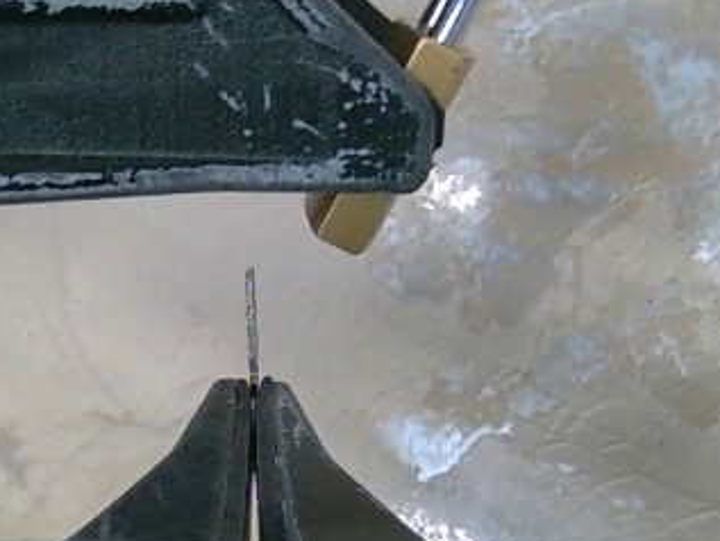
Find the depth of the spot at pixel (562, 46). About 223 mm from the camera.
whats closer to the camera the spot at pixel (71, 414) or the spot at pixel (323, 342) It looks like the spot at pixel (323, 342) is nearer.
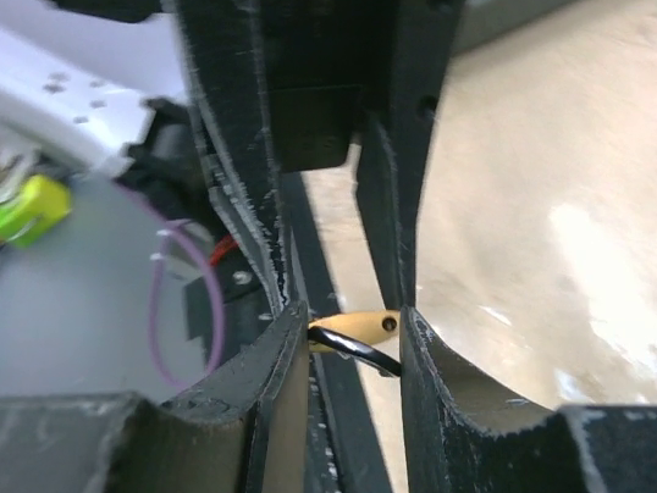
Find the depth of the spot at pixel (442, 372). About 90 mm from the camera.
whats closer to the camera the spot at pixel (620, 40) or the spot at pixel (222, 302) It looks like the spot at pixel (620, 40) is nearer.
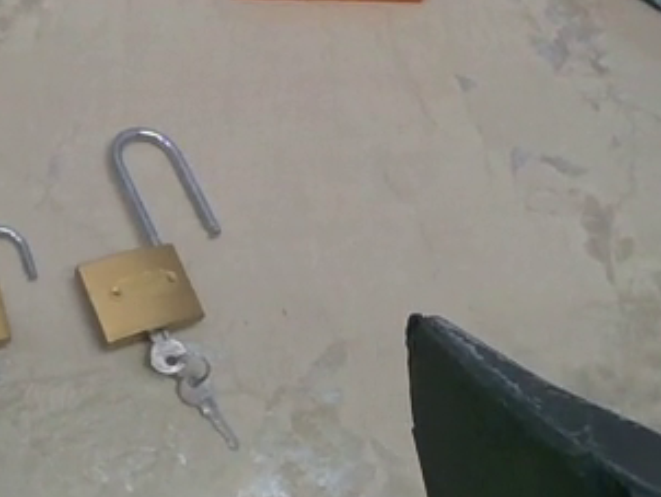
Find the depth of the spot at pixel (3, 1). About 506 mm from the camera.
